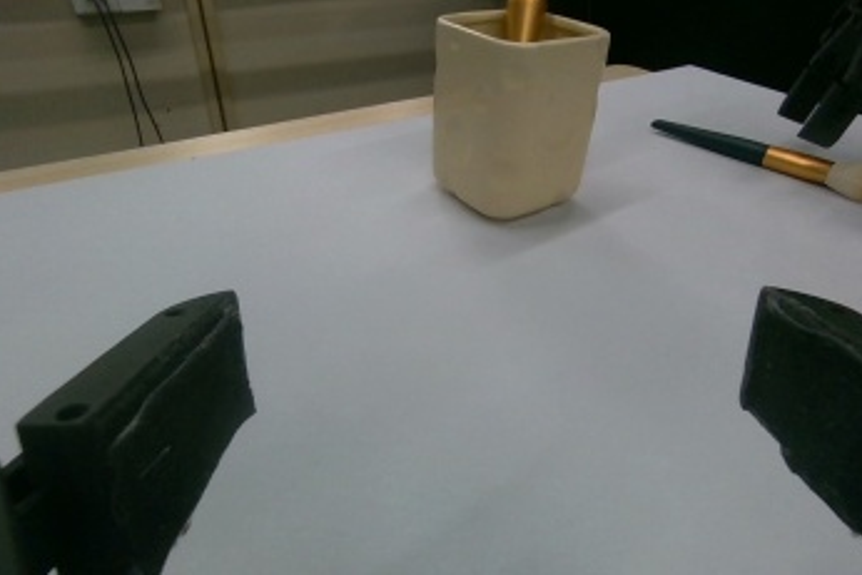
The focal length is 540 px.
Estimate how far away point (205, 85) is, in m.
1.350
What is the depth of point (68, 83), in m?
1.173
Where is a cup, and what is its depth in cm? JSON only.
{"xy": [519, 115], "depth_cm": 29.3}
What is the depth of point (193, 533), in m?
0.173
